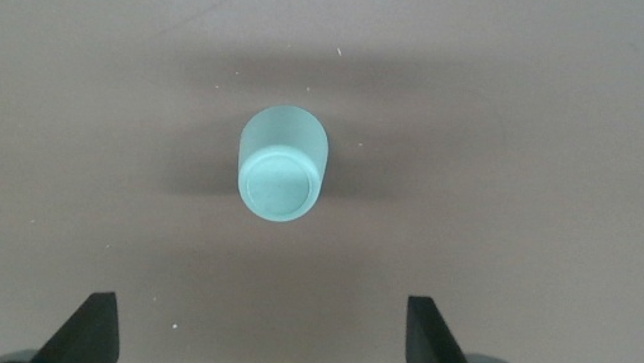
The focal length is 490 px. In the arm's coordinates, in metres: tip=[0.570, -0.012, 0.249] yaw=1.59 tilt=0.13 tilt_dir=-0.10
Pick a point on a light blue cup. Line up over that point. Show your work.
Light blue cup: at (284, 140)
Going straight down, the gripper lands at: (284, 157)
Error right in the picture ≈ -0.001 m
Error up in the picture ≈ 0.008 m
Picture right, in the arm's axes = (cos(yaw), sin(yaw)) = (cos(1.59), sin(1.59)) = (-0.019, 1.000)
Picture up, in the arm's axes = (-sin(yaw), cos(yaw)) = (-1.000, -0.019)
Move = error right × picture right + error up × picture up = -0.001 × (-0.019, 1.000) + 0.008 × (-1.000, -0.019) = (-0.008, -0.001) m
New position = tip + move = (0.570, -0.012) + (-0.008, -0.001) = (0.562, -0.013) m
Distance to move = √((-0.008)² + (-0.001)²) = 0.008 m
Lined up already (within 0.02 m)? 0.008 < 0.02, so yes
